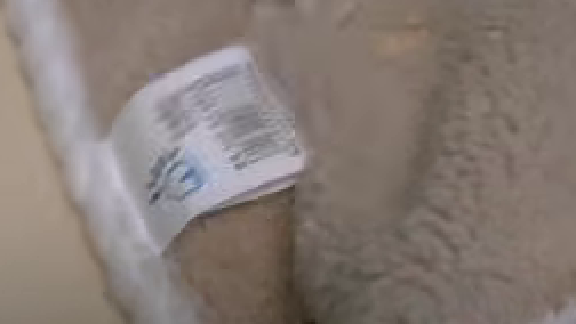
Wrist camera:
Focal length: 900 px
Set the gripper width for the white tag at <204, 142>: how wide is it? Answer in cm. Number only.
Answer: 2.4
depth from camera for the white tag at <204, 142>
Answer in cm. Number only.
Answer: 12.5
